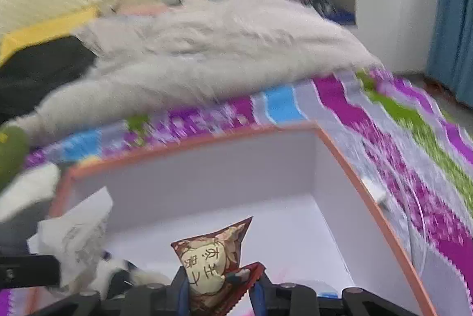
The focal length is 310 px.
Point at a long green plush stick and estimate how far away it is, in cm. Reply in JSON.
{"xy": [0, 158], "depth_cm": 34.9}
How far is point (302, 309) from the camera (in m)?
0.088
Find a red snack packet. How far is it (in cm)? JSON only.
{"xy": [209, 258], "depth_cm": 14.5}
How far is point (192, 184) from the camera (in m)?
0.385
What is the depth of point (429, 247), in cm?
31.3
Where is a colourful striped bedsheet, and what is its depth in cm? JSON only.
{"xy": [457, 247], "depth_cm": 29.7}
